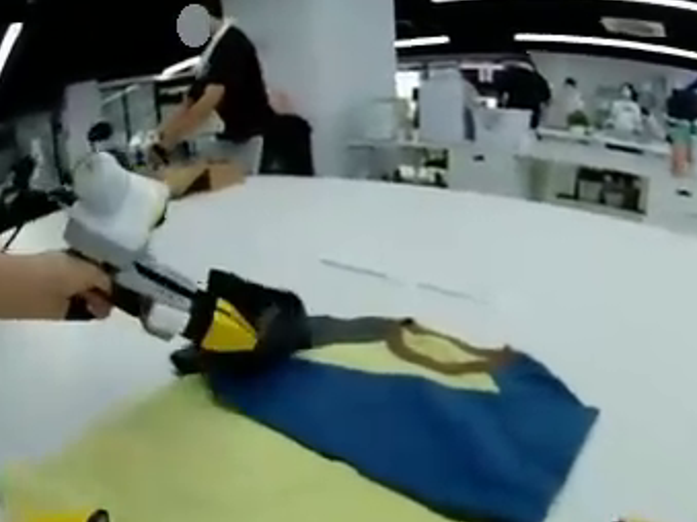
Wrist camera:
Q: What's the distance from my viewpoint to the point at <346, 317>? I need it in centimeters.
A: The depth of the point at <346, 317> is 50.6 cm.
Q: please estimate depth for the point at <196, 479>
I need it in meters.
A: Looking through the camera, the point at <196, 479> is about 0.272 m away.
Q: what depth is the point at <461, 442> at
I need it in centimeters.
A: In this image, the depth of the point at <461, 442> is roughly 28.6 cm.
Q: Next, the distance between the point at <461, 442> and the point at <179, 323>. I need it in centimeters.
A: A straight line from the point at <461, 442> to the point at <179, 323> would be 23.0 cm long.
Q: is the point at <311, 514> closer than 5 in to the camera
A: no
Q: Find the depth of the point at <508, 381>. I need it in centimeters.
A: Along the camera's viewing axis, the point at <508, 381> is 35.8 cm out.
